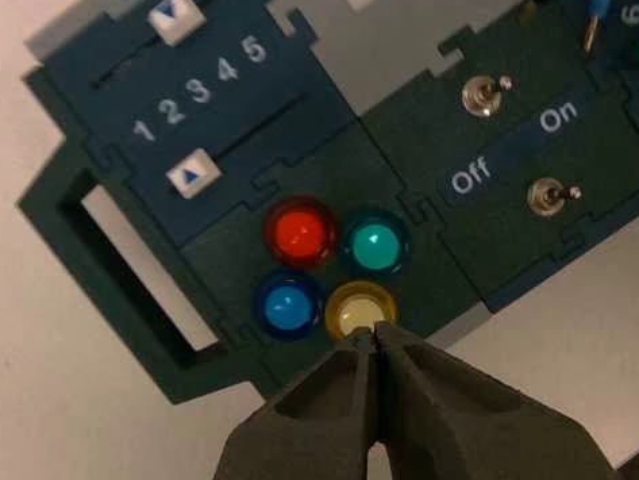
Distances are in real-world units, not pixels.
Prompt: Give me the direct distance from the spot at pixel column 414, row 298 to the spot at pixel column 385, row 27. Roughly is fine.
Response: approximately 5 inches

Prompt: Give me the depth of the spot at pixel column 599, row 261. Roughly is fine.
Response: approximately 14 inches

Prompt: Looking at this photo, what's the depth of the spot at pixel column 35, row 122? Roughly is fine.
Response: approximately 13 inches

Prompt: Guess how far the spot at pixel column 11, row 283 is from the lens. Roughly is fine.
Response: approximately 14 inches

